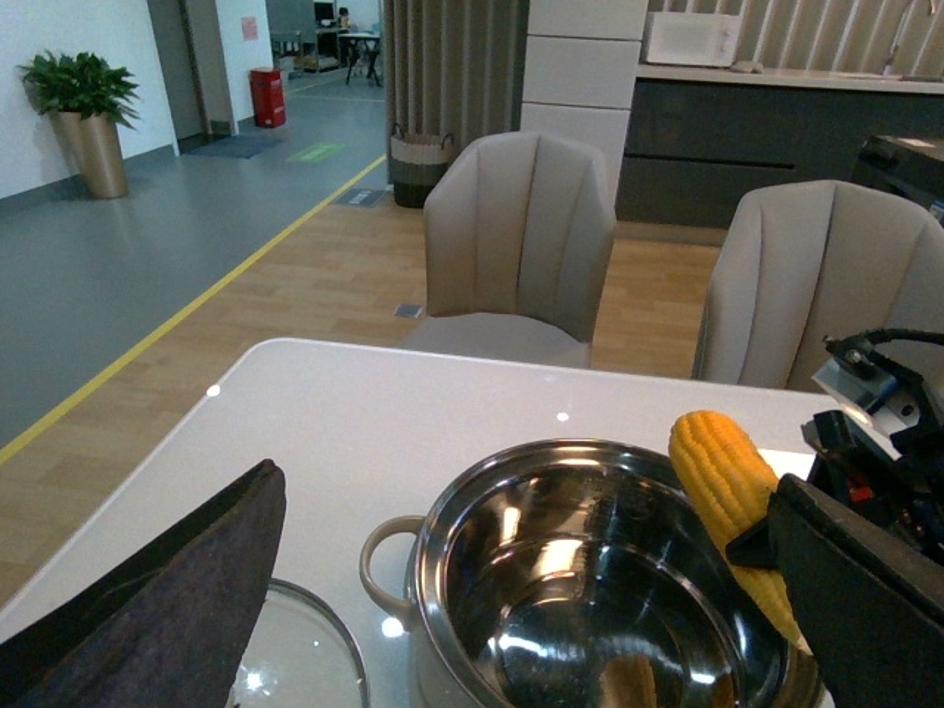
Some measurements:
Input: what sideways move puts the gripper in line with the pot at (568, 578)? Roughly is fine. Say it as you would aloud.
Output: Right by seven centimetres.
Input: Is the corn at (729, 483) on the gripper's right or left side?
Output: Right.
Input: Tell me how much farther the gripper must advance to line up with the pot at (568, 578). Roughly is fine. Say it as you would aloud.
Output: Twenty-three centimetres.
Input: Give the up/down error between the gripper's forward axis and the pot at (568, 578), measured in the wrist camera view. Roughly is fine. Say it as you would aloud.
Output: Down by thirty centimetres.
